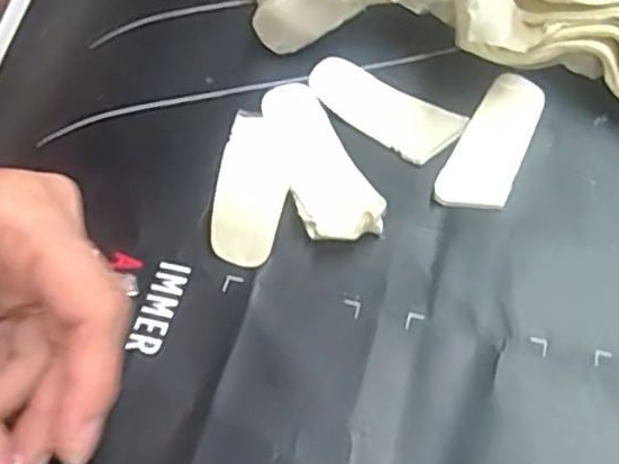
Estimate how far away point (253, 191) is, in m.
0.282
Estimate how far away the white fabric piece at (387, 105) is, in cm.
31.4
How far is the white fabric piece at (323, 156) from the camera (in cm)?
29.5
